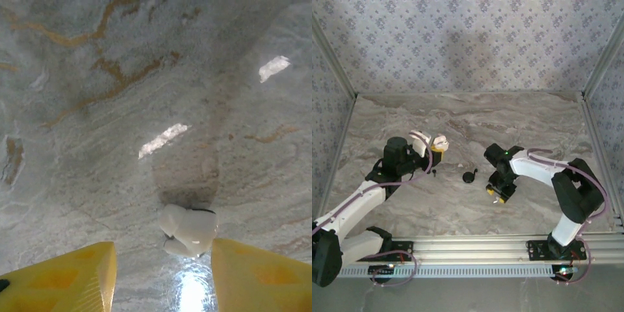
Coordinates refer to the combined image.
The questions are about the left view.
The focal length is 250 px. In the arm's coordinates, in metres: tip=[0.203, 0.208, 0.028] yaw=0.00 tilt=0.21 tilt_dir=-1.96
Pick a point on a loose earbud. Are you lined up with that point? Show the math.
Loose earbud: at (188, 229)
Where the gripper would land: (165, 234)
Error right in the image ≈ 0.008 m
Error up in the image ≈ 0.006 m
Image right, in the arm's axes = (cos(yaw), sin(yaw)) = (cos(0.00), sin(0.00)) = (1.000, 0.000)
Image up, in the arm's axes = (-sin(yaw), cos(yaw)) = (0.000, 1.000)
Move = error right * image right + error up * image up = 0.008 * (1.000, 0.000) + 0.006 * (0.000, 1.000) = (0.008, 0.006) m
Goal = tip + move = (0.203, 0.208) + (0.008, 0.006) = (0.211, 0.214) m
Length of the move = sqrt(0.008^2 + 0.006^2) = 0.010 m
Lined up (within 0.02 m)? 0.010 < 0.02, so yes
